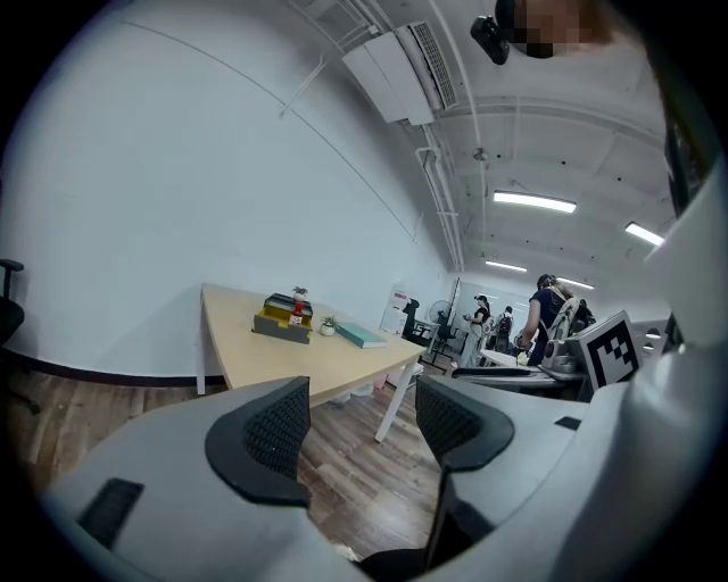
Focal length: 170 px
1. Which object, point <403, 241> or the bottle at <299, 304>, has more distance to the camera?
The more distant is point <403, 241>.
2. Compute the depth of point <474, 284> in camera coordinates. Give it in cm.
That's 539.2 cm.
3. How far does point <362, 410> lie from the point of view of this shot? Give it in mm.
1356 mm or so.
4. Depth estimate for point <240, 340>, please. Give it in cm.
Close to 40.7 cm.
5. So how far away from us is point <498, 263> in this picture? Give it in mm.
4499 mm or so.
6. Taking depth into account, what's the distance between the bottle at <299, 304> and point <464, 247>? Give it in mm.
I'd say 5883 mm.
